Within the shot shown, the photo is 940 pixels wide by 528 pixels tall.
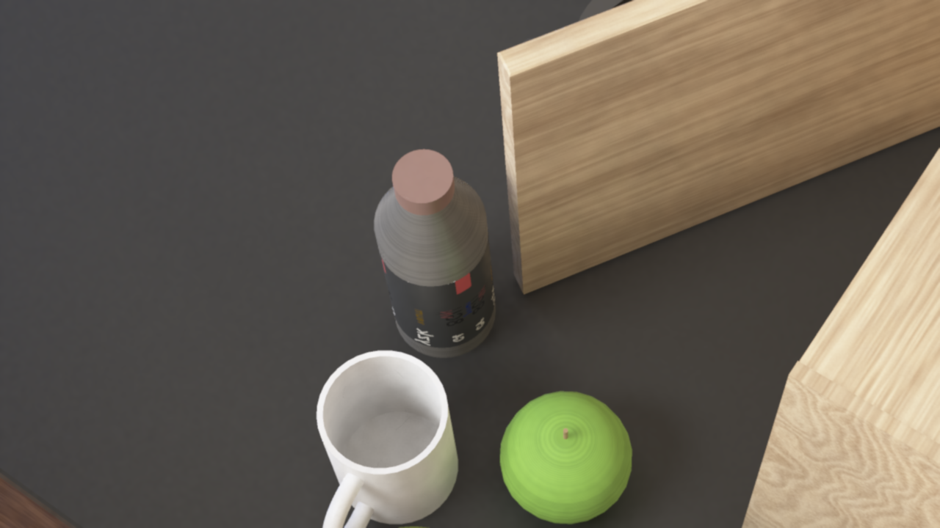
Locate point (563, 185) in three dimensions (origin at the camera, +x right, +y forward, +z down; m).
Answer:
(0.048, 0.894, -0.040)

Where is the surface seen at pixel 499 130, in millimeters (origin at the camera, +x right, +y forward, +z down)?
(18, 1044, -81)

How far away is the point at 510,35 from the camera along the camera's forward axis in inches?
42.22

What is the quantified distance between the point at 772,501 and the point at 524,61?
9.82 inches

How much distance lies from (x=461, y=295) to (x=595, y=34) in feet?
0.62

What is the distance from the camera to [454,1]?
108.5 centimetres

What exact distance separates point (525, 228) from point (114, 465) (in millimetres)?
268

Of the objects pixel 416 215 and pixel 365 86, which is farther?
pixel 365 86

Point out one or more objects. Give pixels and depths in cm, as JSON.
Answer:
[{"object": "bottle", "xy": [435, 257], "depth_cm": 87.2}]

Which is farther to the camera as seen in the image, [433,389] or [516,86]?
[433,389]

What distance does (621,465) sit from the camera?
899 mm

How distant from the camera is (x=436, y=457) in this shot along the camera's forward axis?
882 mm

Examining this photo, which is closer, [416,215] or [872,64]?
[416,215]

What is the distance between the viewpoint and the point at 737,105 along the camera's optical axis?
89.4 centimetres

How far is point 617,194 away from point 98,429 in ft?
1.05

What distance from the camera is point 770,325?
0.98 metres

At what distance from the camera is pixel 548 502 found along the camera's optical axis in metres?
0.89

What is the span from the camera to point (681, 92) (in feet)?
2.81
